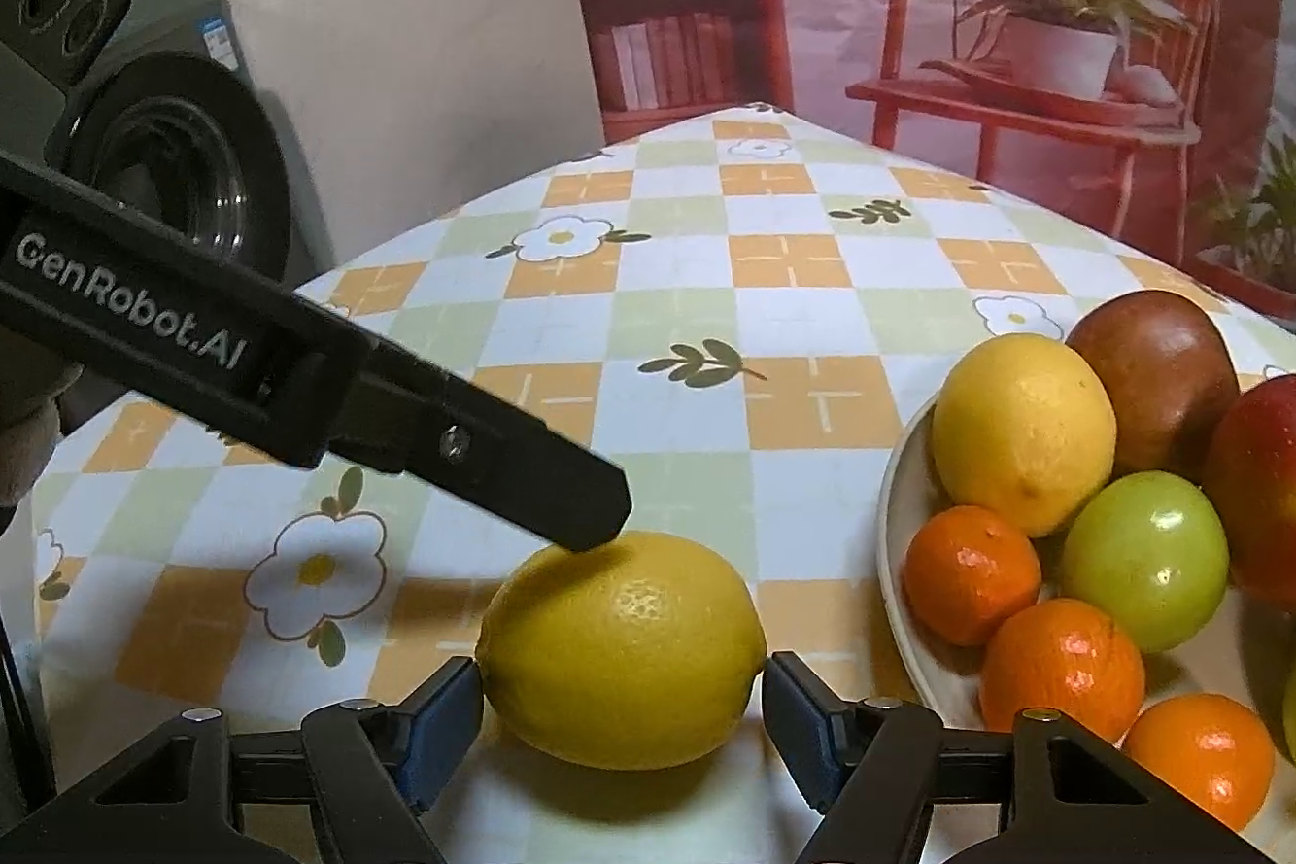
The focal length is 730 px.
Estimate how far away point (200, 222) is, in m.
0.97
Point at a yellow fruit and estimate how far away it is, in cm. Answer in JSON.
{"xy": [1025, 419], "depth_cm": 16.4}
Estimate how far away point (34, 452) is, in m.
0.11
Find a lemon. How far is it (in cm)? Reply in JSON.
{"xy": [626, 651], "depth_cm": 12.5}
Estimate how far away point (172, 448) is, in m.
0.30
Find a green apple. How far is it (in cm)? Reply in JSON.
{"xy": [1143, 555], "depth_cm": 13.8}
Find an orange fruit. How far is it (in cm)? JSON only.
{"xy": [972, 568], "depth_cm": 15.9}
